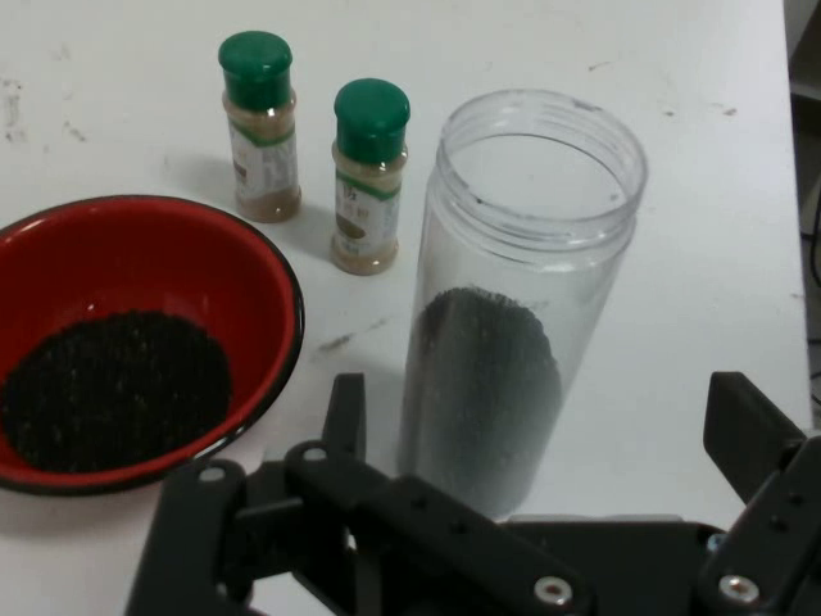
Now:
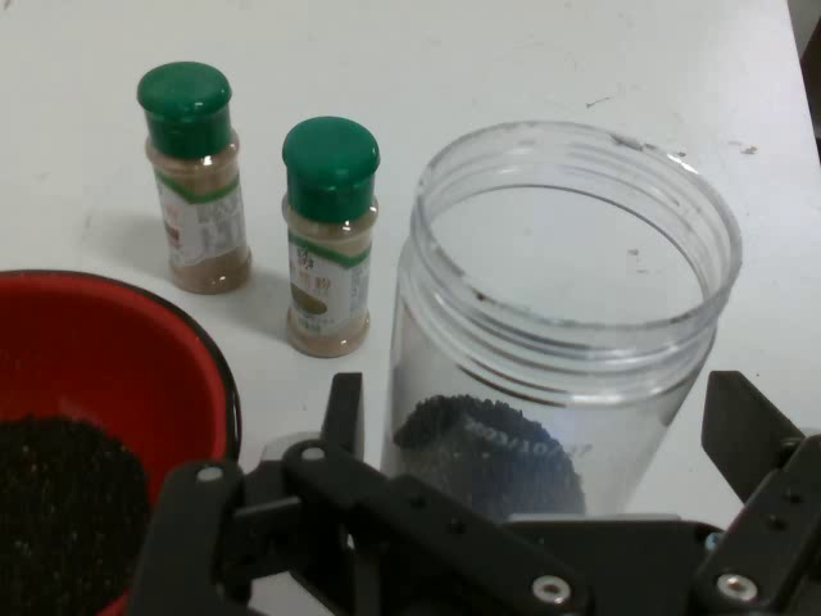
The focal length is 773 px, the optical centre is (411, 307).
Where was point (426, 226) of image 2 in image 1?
[446, 157]
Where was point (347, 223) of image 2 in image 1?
[383, 165]
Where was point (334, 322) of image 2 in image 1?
[370, 246]
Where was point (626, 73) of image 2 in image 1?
[628, 40]
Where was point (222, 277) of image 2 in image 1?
[278, 209]
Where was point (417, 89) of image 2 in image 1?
[441, 51]
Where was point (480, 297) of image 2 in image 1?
[479, 201]
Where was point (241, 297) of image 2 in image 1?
[292, 226]
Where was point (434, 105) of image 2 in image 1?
[455, 66]
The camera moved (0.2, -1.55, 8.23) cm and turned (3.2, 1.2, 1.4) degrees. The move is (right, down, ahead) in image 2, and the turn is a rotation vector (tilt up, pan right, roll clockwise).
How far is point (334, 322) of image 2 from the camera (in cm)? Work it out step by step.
In image 1: (370, 246)
Lens distortion: small
With the camera's turn undone = (370, 246) rotated by (-3.2, -1.2, -1.4) degrees = (353, 290)
Shift in y = 290 − 322 = -32 px
Pixels from centre = 290 − 307 = -17 px
Depth = (focal length × move down − pixels from centre × move ahead) ÷ shift = (773 × (-1.55) − (-17) × 8.23) ÷ (-32) = (-1198.15 − (-139.91)) ÷ (-32) = -1058.24 ÷ (-32) = 33.1 cm
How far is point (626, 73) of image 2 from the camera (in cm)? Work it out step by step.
In image 1: (628, 40)
Lens distortion: small
With the camera's turn undone = (628, 40) rotated by (-3.2, -1.2, -1.4) degrees = (601, 84)
Shift in x = 601 − 626 = -25 px
Pixels from centre = 601 − 411 = 190 px
Depth = (focal length × move right − pixels from centre × move ahead) ÷ shift = (773 × 0.2 − 190 × 8.23) ÷ (-25) = (154.6 − 1563.7) ÷ (-25) = -1409.1 ÷ (-25) = 56.4 cm
